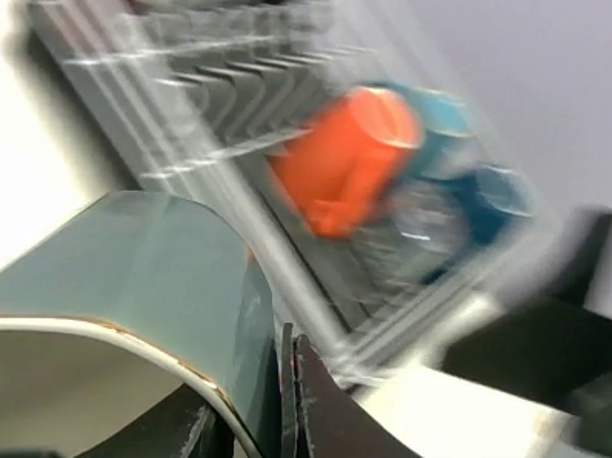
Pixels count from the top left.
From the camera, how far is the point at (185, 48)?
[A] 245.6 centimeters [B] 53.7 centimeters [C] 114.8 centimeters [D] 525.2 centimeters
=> [B]
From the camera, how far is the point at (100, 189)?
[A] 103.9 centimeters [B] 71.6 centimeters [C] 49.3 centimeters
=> [C]
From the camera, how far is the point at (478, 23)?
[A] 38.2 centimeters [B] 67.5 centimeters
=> [B]
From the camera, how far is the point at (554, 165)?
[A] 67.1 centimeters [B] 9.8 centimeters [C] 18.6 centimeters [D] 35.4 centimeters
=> [A]
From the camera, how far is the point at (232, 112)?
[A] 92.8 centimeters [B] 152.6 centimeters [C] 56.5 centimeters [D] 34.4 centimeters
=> [C]
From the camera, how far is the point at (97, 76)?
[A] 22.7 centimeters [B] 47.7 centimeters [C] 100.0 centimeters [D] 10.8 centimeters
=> [B]
